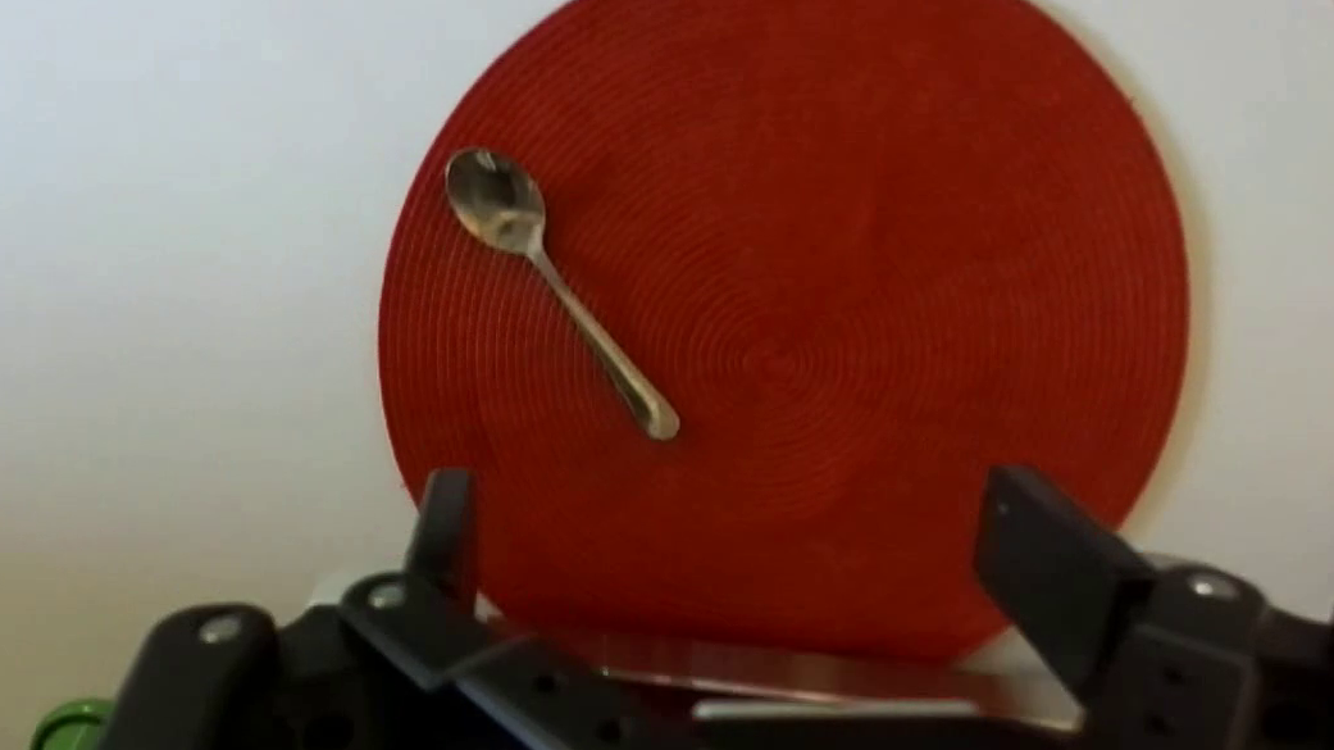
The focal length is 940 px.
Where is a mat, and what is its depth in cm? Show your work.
Position in the image: (786, 303)
Edge pixels: (389, 251), (1188, 332)
Apparent size = sqrt((1188 - 389)^2 + (332 - 251)^2) = 803 px
True size ≈ 36.7 cm
Distance = focal length * true size / apparent size = 940 * 36.7 / 803 = 43.0 cm
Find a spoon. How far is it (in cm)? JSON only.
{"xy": [569, 303], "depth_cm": 43.6}
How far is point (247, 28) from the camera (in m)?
0.420
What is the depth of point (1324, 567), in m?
0.455
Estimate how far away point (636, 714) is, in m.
0.088
